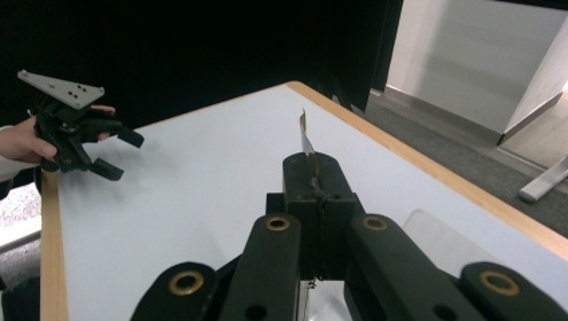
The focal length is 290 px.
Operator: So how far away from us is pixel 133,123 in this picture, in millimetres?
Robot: 1194
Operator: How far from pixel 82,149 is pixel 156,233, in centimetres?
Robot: 15.9
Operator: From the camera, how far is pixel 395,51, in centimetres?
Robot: 189.7
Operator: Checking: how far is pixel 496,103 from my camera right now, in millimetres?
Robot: 1518
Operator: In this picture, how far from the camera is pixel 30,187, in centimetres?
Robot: 136.3
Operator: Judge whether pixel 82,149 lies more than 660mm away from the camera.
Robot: no
